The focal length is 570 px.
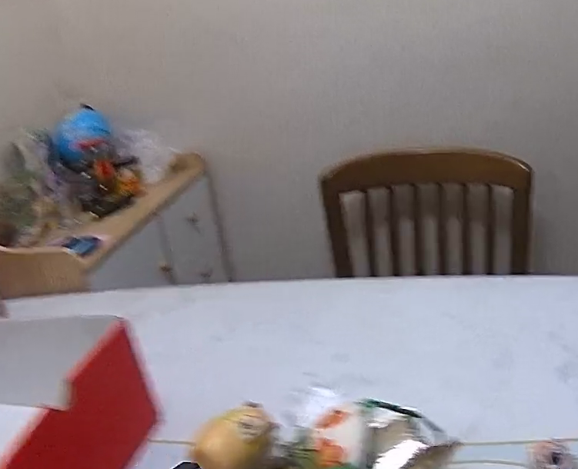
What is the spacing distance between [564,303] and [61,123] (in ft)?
3.944

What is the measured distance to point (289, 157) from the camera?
135.0 centimetres

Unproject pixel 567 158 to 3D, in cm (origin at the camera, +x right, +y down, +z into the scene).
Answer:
(63.4, -19.4, 120.8)

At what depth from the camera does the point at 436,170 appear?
117.7cm

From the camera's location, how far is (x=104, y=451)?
0.421m

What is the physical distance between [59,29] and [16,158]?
1.411 ft

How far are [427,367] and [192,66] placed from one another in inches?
40.02

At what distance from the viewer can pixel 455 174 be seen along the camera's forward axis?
116.4 centimetres

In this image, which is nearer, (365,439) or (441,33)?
(365,439)

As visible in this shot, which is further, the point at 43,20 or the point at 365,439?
the point at 43,20

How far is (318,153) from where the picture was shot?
1.331 metres

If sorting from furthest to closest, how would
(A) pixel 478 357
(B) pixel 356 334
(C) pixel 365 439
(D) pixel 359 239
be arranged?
(D) pixel 359 239
(B) pixel 356 334
(A) pixel 478 357
(C) pixel 365 439

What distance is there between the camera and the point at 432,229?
1.268m

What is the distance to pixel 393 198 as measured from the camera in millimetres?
1243

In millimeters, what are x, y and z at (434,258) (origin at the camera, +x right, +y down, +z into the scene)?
(333, 53, 1285)

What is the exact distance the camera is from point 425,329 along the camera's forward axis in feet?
1.916

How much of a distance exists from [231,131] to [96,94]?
0.372m

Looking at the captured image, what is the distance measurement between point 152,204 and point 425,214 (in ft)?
1.948

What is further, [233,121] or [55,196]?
[233,121]

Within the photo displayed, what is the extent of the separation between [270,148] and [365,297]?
745 millimetres

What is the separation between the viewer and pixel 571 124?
46.37 inches

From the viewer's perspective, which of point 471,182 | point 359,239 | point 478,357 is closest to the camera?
point 478,357

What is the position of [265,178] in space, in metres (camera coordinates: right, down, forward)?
(-0.057, -0.135, 1.379)
